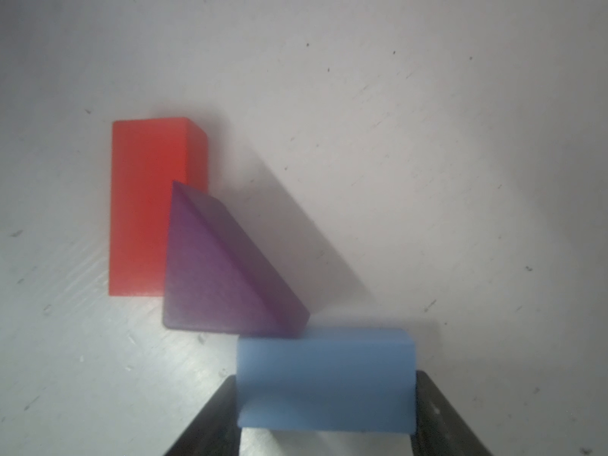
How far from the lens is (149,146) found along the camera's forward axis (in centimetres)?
8.6

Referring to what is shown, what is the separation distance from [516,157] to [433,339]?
0.07m

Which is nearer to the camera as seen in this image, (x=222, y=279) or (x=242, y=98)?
(x=222, y=279)

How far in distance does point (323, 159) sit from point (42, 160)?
4.51 inches

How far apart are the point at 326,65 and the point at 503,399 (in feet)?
0.44

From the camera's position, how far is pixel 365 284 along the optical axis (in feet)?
0.32

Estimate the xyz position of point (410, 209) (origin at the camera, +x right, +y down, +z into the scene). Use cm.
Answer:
(4.0, -0.6, 9.8)

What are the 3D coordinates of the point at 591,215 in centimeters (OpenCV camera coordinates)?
(10.4, -0.4, 9.6)

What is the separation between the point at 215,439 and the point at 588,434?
5.02 inches

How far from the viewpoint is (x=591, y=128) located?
97 millimetres

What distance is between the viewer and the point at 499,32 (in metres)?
0.10

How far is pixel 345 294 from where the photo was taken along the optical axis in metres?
0.10

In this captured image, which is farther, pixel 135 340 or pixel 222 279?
pixel 135 340

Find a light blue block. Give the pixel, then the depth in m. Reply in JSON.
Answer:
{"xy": [325, 378], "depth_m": 0.079}

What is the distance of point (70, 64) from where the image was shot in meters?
0.10

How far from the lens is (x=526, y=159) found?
0.10 metres

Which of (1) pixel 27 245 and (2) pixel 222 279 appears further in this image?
(1) pixel 27 245

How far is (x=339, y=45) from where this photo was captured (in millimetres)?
101
